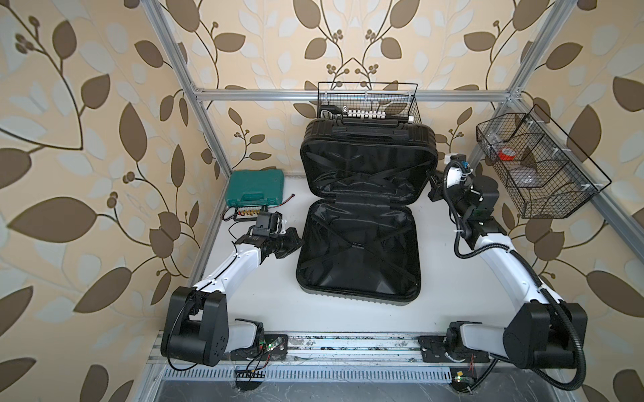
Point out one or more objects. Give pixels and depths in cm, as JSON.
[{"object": "red lid in basket", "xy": [508, 154], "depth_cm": 82.7}, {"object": "green plastic tool case", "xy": [245, 188], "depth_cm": 113.3}]
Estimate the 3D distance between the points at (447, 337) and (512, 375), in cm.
23.0
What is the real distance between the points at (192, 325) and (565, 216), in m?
0.955
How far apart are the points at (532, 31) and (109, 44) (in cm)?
122.3
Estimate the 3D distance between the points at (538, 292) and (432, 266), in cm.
51.4
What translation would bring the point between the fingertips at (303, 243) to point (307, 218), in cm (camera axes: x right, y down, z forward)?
0.5, -8.3, 6.8
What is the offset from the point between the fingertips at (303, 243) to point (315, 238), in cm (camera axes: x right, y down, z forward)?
3.4, 0.2, 11.6
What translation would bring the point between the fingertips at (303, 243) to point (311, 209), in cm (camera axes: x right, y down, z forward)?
1.7, -11.6, 11.0
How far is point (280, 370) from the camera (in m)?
0.724
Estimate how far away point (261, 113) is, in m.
1.020
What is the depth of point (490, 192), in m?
0.578
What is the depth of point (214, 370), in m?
0.724
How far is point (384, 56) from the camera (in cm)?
85.3
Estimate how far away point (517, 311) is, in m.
0.454
